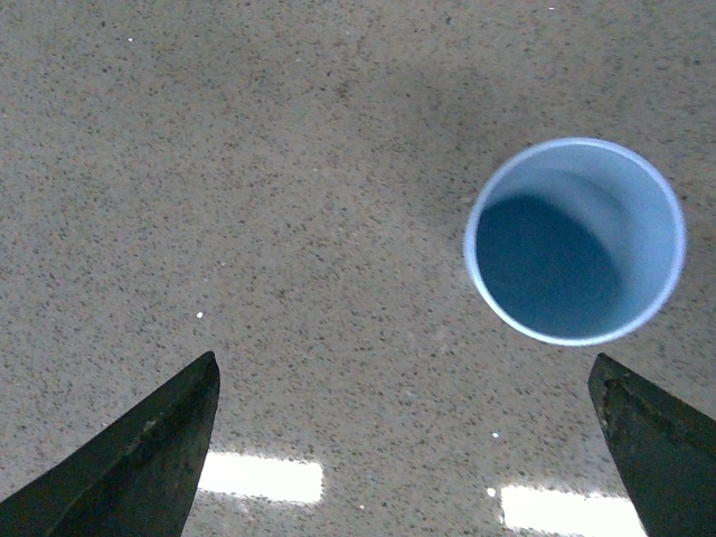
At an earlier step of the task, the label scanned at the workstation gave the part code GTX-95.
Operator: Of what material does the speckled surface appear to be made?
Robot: The surface appears to be made of stone or a stone-like composite.
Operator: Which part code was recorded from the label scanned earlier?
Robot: GTX-95
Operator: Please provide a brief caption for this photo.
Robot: A blue cup stands on a speckled grey surface, with dark gripper fingers visible at the lower corners.
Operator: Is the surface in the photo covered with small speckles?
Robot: Yes, the surface is covered with small speckles.
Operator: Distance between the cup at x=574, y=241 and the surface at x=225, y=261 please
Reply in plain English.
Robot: I get 21.3 cm.
